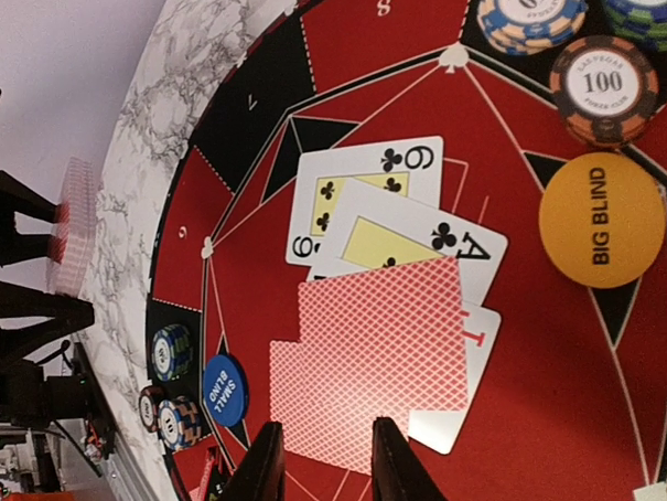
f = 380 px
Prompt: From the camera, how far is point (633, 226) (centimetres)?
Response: Somewhere near 10.3 cm.

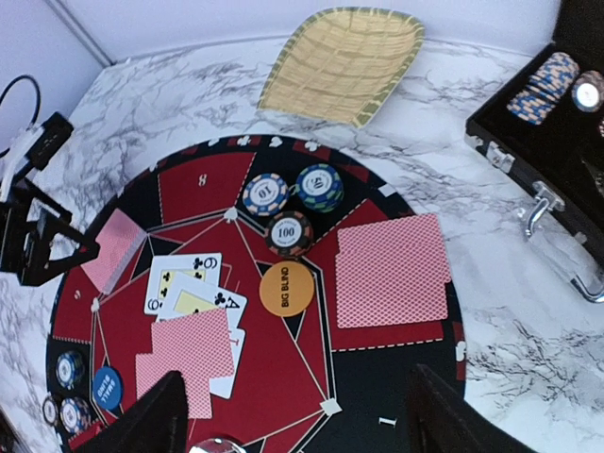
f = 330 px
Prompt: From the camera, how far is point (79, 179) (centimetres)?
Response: Somewhere near 45.2 cm.

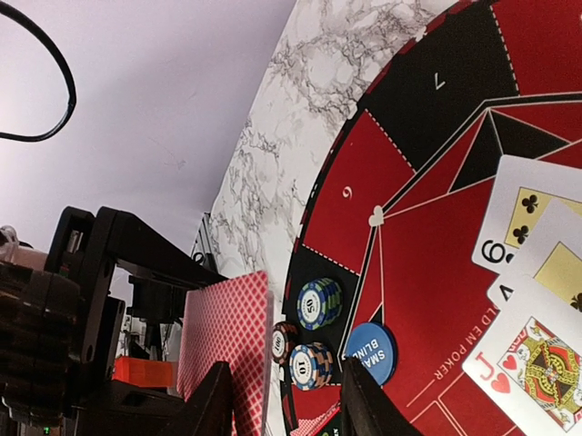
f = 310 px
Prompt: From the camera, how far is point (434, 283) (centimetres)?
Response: Somewhere near 17.3 cm.

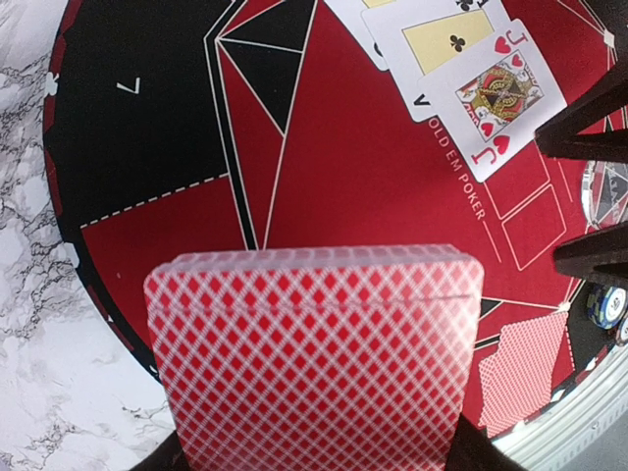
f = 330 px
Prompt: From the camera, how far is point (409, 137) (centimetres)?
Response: Somewhere near 15.2 cm.

